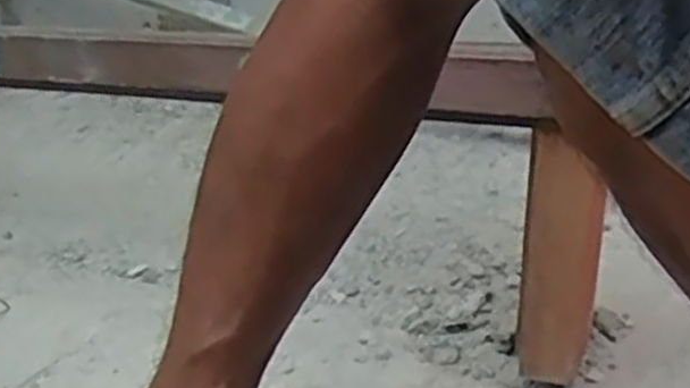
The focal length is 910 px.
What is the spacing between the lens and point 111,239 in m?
0.944

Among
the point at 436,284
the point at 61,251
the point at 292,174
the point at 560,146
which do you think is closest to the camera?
the point at 292,174

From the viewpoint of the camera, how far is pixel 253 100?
1.198 feet

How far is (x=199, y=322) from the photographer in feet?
1.208

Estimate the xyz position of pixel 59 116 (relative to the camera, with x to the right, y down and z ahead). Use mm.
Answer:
(-398, -108, 1259)

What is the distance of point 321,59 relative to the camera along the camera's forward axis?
1.158 ft

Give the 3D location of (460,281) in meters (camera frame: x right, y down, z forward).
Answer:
(0.102, 0.079, 0.814)

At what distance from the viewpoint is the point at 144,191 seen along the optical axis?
1.058 m

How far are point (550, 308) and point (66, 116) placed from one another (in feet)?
2.725

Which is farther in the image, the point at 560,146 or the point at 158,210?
the point at 158,210

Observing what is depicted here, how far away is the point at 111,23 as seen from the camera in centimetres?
138.1

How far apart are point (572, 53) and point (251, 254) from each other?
14.4cm

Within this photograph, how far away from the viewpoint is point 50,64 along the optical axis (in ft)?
2.377

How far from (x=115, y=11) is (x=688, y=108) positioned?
1.187 metres

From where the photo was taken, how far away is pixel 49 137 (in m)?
1.235

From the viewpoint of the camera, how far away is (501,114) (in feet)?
1.964

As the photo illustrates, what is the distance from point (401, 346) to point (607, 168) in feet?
1.360

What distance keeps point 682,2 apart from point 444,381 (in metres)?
0.455

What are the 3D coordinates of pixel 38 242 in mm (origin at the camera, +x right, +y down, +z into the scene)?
(-330, 51, 955)

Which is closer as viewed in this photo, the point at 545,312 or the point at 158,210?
the point at 545,312

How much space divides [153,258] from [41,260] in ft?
0.409

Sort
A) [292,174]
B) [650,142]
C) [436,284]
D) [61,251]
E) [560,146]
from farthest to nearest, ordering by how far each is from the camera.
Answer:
[61,251] → [436,284] → [560,146] → [292,174] → [650,142]
